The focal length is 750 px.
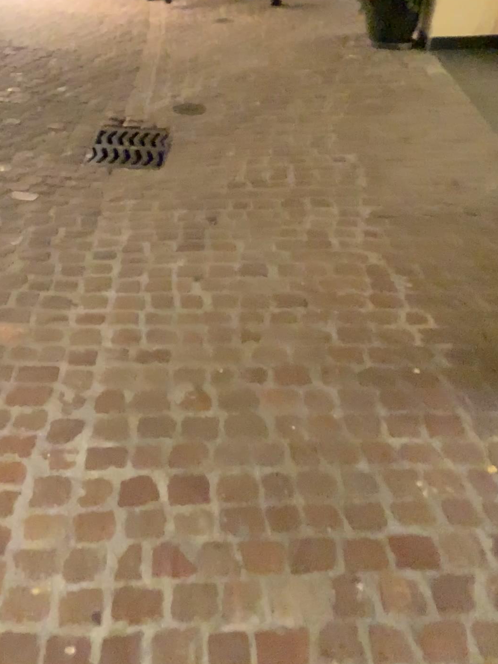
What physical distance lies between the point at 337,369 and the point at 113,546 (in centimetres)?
88

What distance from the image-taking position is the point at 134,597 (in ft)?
4.85

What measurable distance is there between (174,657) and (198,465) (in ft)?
1.72

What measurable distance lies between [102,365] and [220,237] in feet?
3.13

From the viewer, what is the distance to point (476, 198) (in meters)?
3.32

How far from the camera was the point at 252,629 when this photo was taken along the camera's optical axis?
1.42 m

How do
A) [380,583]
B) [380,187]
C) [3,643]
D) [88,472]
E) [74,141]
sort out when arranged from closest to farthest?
1. [3,643]
2. [380,583]
3. [88,472]
4. [380,187]
5. [74,141]

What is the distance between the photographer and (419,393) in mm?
2082

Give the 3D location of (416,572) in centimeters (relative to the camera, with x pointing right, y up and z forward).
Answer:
(35, -50, 155)

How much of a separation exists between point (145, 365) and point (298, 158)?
6.22 feet

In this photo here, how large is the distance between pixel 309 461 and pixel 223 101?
3.21 metres

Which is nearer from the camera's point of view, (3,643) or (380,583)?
(3,643)

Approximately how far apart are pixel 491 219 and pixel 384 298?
87 centimetres

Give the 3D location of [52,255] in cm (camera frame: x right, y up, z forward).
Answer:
(-72, 28, 274)

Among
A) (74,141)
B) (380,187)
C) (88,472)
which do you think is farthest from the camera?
(74,141)

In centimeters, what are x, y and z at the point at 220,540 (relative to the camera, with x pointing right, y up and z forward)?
(-6, -45, 161)

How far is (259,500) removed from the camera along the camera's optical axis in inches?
67.5

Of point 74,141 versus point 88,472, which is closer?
point 88,472

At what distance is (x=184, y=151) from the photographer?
149 inches

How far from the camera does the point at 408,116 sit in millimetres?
4368

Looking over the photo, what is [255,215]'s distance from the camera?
122 inches

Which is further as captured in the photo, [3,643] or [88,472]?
[88,472]

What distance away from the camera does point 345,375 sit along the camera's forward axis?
2148mm
